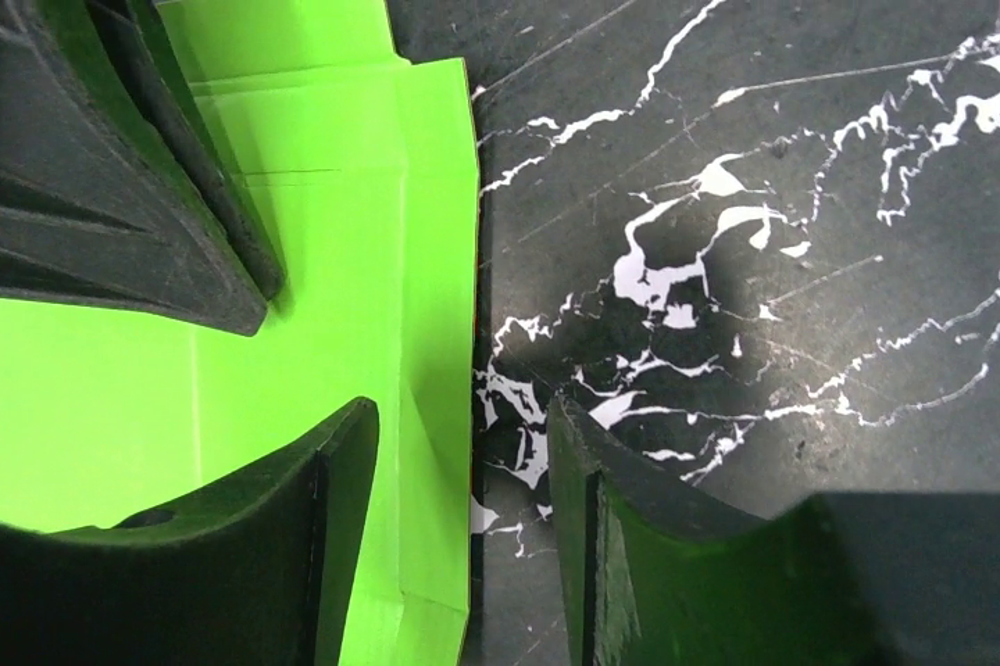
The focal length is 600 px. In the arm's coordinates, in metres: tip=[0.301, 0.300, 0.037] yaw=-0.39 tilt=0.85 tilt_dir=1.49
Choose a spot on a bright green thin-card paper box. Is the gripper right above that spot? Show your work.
Bright green thin-card paper box: at (102, 408)
Spot straight below the gripper: (484, 397)
Offset right in the picture ~ -0.142 m
Offset up in the picture ~ -0.011 m
Picture right, in the arm's axes = (cos(yaw), sin(yaw)) = (cos(-0.39), sin(-0.39)) = (0.925, -0.380)
Picture up, in the arm's axes = (-sin(yaw), cos(yaw)) = (0.380, 0.925)
Move = offset right * picture right + offset up * picture up = -0.142 * (0.925, -0.380) + (-0.011) * (0.380, 0.925) = (-0.136, 0.044) m
New position = tip + move = (0.301, 0.300) + (-0.136, 0.044) = (0.165, 0.344) m
Distance to move = sqrt((-0.136)**2 + 0.044**2) = 0.143 m
Lined up (within 0.02 m)? 0.143 >= 0.02, so no
